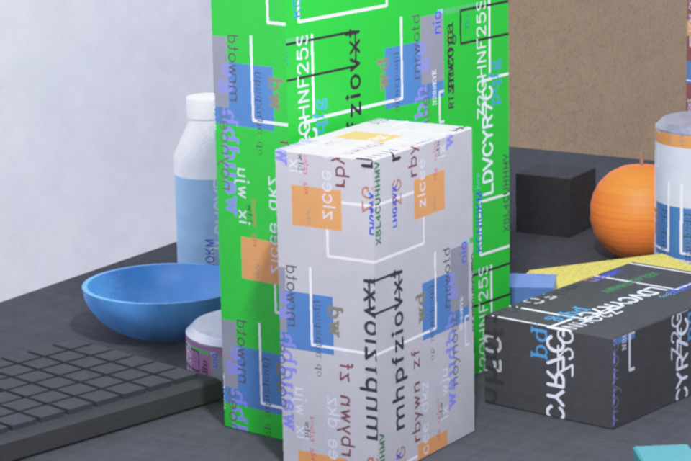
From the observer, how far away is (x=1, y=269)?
5.795ft

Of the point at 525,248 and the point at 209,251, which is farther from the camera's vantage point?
the point at 525,248

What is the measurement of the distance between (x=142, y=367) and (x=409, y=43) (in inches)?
9.52

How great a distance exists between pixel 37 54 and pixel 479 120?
49.7 centimetres

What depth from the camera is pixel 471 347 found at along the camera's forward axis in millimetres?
1299

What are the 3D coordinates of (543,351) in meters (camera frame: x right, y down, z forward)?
(0.108, 0.066, 1.330)

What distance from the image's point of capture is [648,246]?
5.424 feet

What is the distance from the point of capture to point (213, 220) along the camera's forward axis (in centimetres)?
161.3

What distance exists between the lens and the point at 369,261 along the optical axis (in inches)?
47.60

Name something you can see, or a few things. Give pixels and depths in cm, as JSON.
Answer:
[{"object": "block", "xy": [554, 199], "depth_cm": 175.1}, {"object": "bowl", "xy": [154, 289], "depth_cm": 156.0}]

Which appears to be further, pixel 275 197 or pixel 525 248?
pixel 525 248

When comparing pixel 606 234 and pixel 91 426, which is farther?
pixel 606 234

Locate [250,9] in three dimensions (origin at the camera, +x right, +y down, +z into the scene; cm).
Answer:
(-4.9, -11.4, 126.0)

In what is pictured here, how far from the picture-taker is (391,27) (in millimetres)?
1314

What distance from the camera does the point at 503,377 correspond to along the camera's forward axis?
135.1 centimetres

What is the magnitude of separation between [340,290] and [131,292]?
0.358 meters

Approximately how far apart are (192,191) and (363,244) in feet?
1.371

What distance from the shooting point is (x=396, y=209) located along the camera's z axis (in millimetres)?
1220
